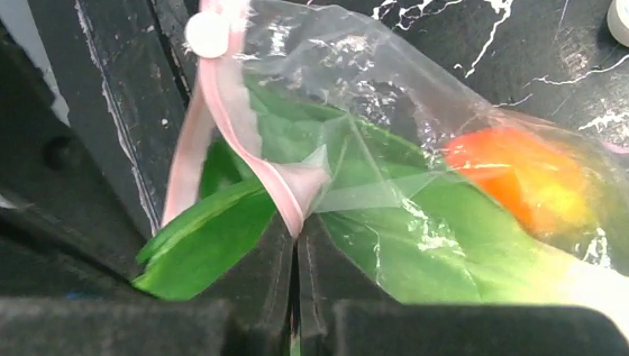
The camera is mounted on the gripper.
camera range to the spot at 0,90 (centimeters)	8.3
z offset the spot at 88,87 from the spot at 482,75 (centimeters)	13.0
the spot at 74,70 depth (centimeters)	41.9
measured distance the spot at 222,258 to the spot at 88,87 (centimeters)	33.7
